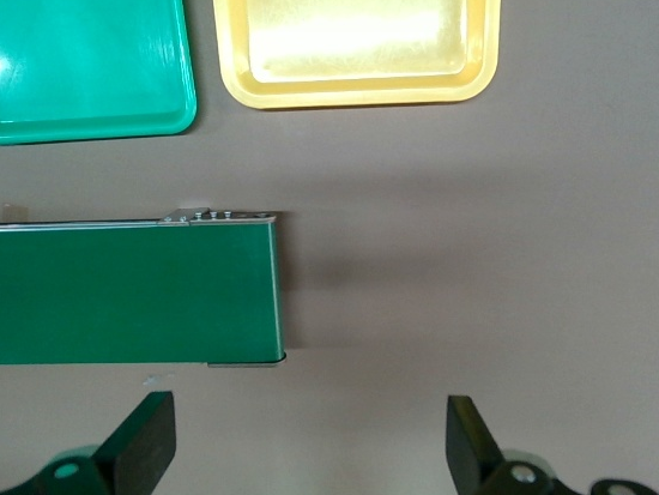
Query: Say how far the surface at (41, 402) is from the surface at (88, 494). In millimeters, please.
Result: Approximately 622 millimeters
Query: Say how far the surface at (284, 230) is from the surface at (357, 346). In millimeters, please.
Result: Approximately 166 millimeters
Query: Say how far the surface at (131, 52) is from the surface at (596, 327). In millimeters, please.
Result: Approximately 596 millimeters
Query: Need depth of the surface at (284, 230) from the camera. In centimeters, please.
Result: Approximately 52.1 centimeters
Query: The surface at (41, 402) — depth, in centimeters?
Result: Approximately 61.2 centimeters
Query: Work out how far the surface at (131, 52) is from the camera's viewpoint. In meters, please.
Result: Approximately 0.473 meters
